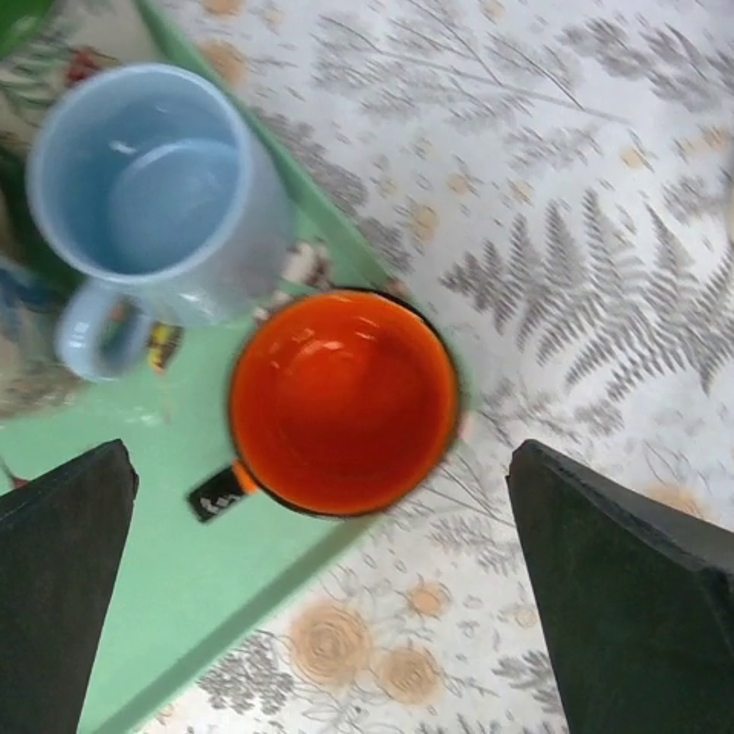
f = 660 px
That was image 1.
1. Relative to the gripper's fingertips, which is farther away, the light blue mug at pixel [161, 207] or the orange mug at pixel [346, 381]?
The light blue mug.
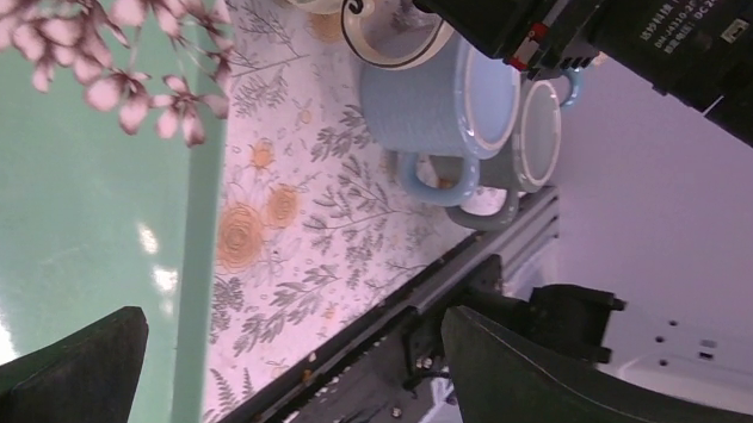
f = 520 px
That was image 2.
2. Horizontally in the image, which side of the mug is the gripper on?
Left.
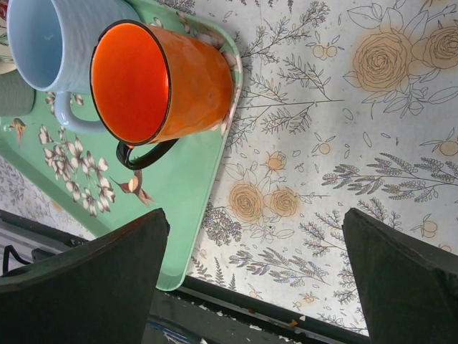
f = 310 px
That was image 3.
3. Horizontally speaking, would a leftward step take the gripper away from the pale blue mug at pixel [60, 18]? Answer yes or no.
No.
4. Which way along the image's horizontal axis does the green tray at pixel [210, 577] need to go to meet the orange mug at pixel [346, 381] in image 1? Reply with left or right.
Right.
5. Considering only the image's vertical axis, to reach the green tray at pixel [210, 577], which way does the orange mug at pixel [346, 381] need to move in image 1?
Down.
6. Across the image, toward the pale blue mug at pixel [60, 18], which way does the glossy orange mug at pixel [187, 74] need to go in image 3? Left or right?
Left.
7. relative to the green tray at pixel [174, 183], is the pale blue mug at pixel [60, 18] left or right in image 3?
Left.
